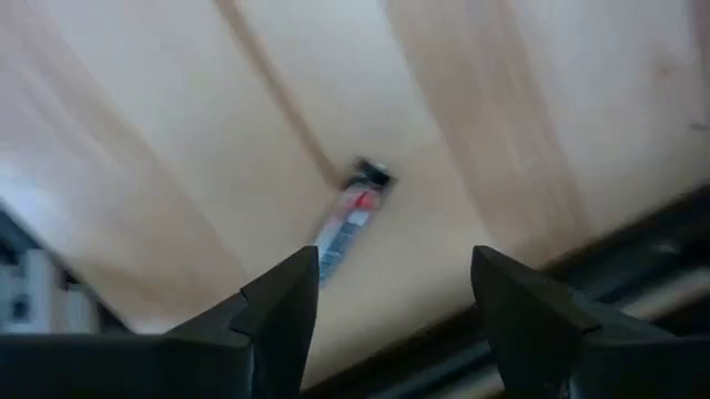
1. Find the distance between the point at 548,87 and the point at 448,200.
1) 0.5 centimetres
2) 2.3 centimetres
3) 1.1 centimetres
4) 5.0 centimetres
4
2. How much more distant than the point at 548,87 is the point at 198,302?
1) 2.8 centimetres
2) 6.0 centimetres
1
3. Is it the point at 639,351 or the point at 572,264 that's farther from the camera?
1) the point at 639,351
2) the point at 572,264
2
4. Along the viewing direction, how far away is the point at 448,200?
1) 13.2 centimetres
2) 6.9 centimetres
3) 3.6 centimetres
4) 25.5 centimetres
1
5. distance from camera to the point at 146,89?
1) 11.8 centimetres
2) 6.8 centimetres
1
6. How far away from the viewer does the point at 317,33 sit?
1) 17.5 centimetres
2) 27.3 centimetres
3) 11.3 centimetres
3
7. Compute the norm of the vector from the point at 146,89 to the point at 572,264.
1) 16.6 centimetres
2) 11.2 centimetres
1
